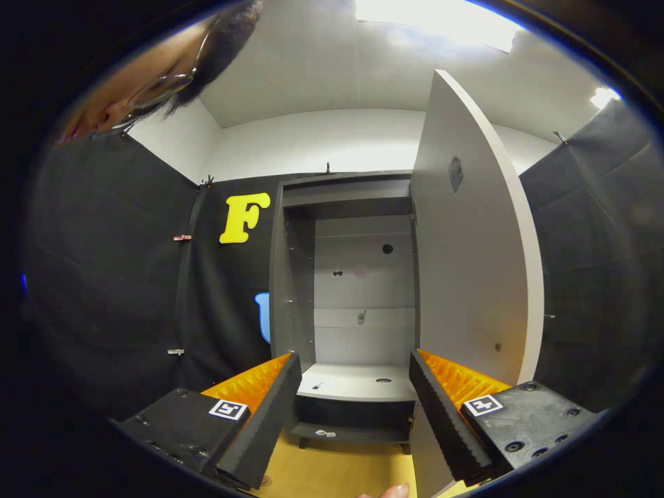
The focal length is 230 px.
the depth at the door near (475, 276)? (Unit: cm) It's roughly 16.0 cm from the lens.
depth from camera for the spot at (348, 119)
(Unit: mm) About 1279 mm.
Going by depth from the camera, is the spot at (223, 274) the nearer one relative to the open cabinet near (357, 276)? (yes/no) No.
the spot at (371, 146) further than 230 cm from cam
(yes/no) No.
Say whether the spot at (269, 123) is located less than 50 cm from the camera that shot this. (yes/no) No.
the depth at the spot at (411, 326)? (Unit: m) Depth: 0.658 m.
